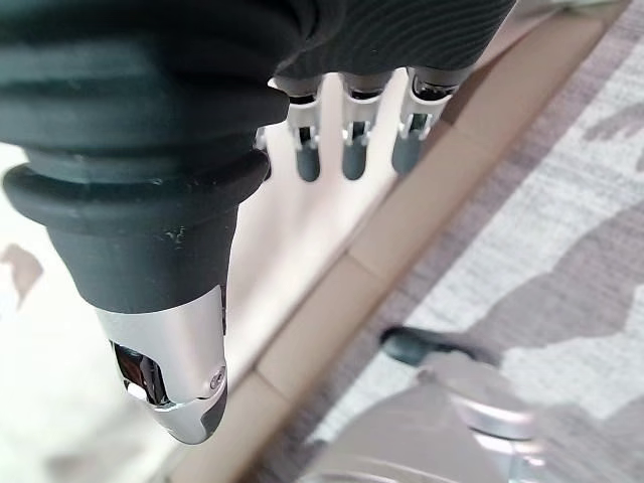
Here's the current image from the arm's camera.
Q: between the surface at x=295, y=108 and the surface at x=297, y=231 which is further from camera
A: surface at x=297, y=231
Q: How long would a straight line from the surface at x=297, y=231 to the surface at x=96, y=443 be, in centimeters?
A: 32.1
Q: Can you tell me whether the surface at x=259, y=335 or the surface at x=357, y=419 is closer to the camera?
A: surface at x=357, y=419
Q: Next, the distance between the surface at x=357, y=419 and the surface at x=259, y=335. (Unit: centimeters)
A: 25.5
